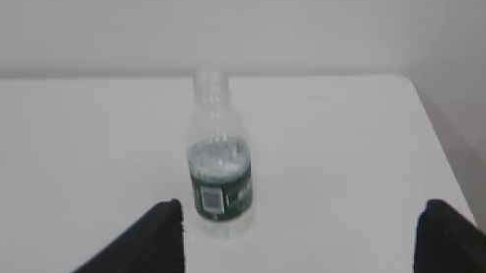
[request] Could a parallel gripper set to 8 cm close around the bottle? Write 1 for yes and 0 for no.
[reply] 1
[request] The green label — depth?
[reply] About 46.7 cm
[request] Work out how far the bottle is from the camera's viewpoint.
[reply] About 44.6 cm
